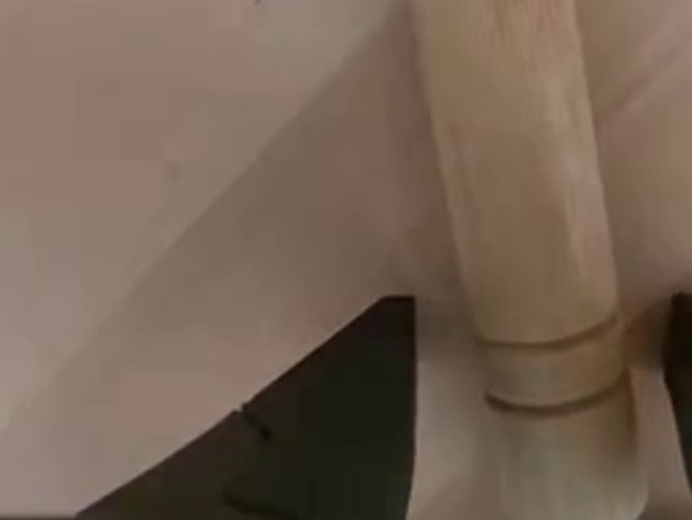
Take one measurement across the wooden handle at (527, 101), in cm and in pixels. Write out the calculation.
Real size: about 1.6 cm
Edges: (435, 116), (586, 93)
Apparent size = sqrt((586 - 435)^2 + (116 - 93)^2) = 153 px
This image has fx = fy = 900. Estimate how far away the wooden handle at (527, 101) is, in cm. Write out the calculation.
Depth = focal length * real size / apparent size = 900 * 1.6 / 153 = 9.4 cm
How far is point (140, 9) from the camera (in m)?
0.10
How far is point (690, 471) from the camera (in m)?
0.10
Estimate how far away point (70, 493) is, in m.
0.12
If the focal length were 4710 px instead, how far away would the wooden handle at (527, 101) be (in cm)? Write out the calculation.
Depth = focal length * real size / apparent size = 4710 * 1.6 / 153 = 49.3 cm
